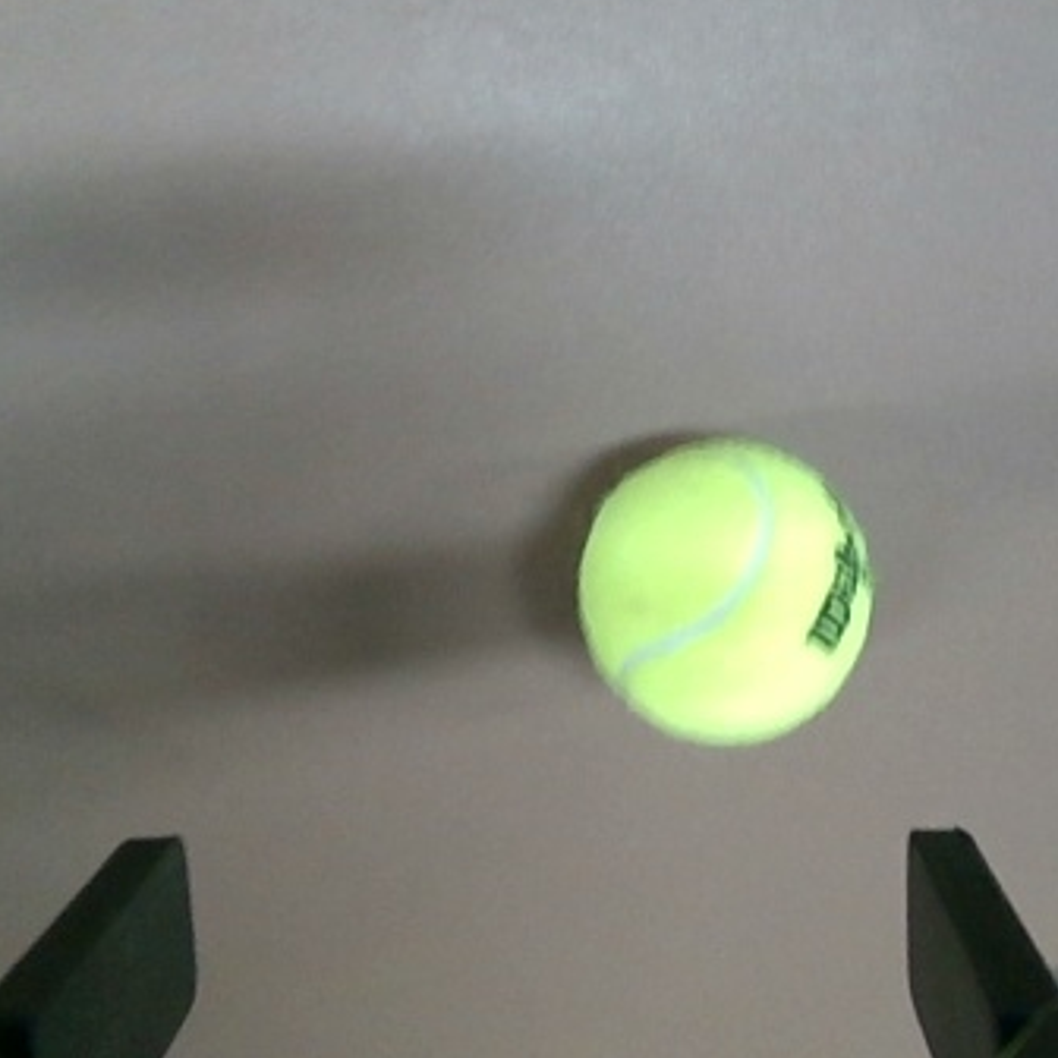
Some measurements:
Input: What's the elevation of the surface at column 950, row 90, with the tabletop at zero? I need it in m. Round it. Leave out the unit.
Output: 0.00
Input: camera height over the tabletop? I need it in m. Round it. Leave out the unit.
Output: 0.30
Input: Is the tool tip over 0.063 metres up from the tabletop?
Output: Yes
